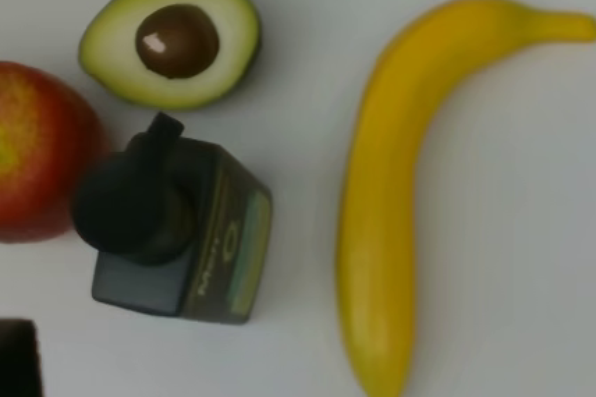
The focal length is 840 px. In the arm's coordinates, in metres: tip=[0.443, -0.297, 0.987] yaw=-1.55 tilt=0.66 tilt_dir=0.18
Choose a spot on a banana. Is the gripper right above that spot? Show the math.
Banana: at (465, 35)
Spot straight below the gripper: (390, 365)
Gap right in the picture ≈ 0.038 m
Gap up in the picture ≈ 0.140 m
Picture right, in the arm's axes = (cos(yaw), sin(yaw)) = (cos(-1.55), sin(-1.55)) = (0.021, -1.000)
Picture up, in the arm's axes = (-sin(yaw), cos(yaw)) = (1.000, 0.021)
Move = gap right × picture right + gap up × picture up = 0.038 × (0.021, -1.000) + 0.140 × (1.000, 0.021) = (0.141, -0.035) m
Target = tip + move = (0.443, -0.297) + (0.141, -0.035) = (0.584, -0.332) m
Length of the move = √(0.141² + (-0.035)²) = 0.145 m
Lined up (within 0.02 m)? 0.145 ≥ 0.02, so no
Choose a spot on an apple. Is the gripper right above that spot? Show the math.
Apple: at (4, 139)
Spot straight below the gripper: (390, 365)
Gap right in the picture ≈ -0.158 m
Gap up in the picture ≈ 0.093 m
Picture right, in the arm's axes = (cos(yaw), sin(yaw)) = (cos(-1.55), sin(-1.55)) = (0.021, -1.000)
Picture up, in the arm's axes = (-sin(yaw), cos(yaw)) = (1.000, 0.021)
Move = gap right × picture right + gap up × picture up = -0.158 × (0.021, -1.000) + 0.093 × (1.000, 0.021) = (0.090, 0.160) m
Target = tip + move = (0.443, -0.297) + (0.090, 0.160) = (0.533, -0.137) m
Length of the move = √(0.090² + 0.160²) = 0.184 m
Lined up (within 0.02 m)? 0.184 ≥ 0.02, so no
